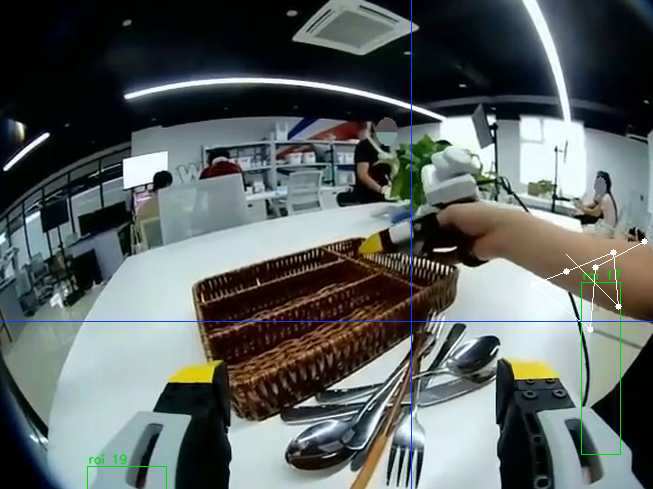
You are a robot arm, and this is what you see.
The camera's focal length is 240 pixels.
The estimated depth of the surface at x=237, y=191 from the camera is 1.13 metres.
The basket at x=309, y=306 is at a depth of 0.28 metres.
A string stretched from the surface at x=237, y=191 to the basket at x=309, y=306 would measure 1.00 metres.
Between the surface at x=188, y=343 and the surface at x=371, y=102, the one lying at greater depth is the surface at x=371, y=102.
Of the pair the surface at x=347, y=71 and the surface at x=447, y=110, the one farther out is the surface at x=447, y=110.
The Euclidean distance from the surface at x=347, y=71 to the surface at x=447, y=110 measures 2.57 metres.
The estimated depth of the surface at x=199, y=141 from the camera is 4.21 metres.
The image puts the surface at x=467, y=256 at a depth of 0.26 metres.
